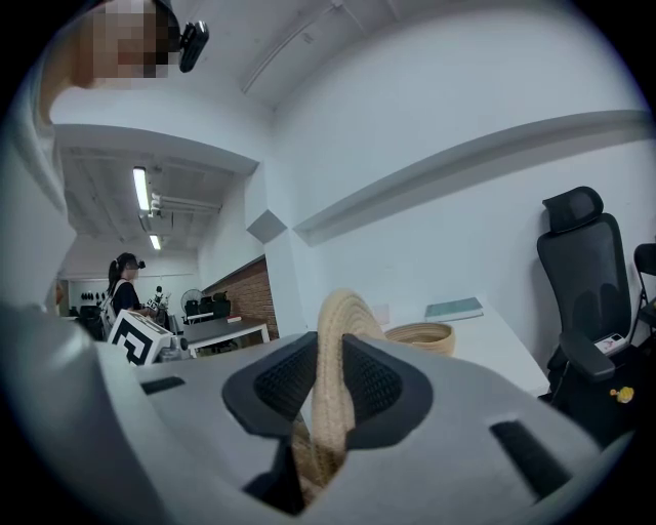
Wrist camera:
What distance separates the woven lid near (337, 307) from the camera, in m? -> Roughly 0.120 m
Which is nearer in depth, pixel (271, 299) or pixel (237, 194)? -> Pixel (271, 299)
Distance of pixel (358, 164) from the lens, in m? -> Roughly 0.797 m
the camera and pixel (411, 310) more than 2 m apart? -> No
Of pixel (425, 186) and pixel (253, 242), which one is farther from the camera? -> Pixel (253, 242)
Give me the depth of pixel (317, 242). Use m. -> Roughly 1.213 m
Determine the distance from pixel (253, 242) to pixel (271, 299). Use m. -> Roughly 0.708 m
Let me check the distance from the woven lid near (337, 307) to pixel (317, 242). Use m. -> Roughly 1.108 m
